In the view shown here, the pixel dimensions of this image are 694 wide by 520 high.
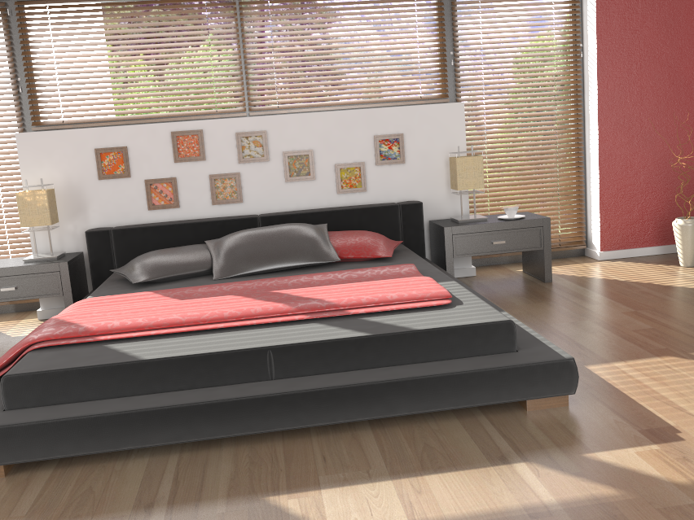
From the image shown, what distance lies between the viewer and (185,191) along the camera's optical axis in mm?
4722

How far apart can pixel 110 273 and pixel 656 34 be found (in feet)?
13.3

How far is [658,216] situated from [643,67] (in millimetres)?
1081

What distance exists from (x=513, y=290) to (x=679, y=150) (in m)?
1.84

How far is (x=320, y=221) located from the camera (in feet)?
15.3

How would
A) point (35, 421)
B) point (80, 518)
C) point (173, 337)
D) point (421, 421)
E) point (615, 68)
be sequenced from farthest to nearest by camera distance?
point (615, 68), point (173, 337), point (421, 421), point (35, 421), point (80, 518)

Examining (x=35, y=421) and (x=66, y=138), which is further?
(x=66, y=138)

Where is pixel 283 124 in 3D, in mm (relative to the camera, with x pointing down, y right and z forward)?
(-886, -419, 4731)

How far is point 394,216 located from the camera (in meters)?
4.73

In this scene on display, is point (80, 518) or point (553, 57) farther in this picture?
point (553, 57)

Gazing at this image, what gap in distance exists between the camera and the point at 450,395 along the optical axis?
2.55 meters

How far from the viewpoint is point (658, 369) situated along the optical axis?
2.94 meters

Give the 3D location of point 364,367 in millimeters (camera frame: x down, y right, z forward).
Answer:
(395, 65, 2658)

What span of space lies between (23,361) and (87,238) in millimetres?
1973

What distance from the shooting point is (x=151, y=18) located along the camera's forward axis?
479cm

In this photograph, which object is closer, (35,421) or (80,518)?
(80,518)

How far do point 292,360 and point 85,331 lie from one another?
2.87ft

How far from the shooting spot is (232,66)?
195 inches

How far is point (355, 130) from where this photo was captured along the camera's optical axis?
4.80 m

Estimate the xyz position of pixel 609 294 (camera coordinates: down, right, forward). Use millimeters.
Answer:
(202, 1550, 4244)

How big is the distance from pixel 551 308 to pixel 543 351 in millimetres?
1384

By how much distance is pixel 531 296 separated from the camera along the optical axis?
4.33 metres

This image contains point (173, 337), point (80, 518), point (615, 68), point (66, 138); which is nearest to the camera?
point (80, 518)
